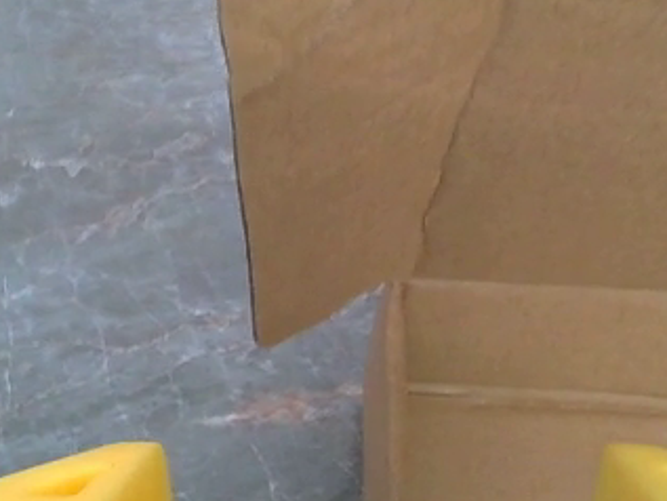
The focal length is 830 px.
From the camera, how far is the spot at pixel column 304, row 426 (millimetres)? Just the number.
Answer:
243
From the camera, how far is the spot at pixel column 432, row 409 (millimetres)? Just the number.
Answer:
245
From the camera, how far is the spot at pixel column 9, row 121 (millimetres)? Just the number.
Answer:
316
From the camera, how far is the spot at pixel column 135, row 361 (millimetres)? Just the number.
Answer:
253
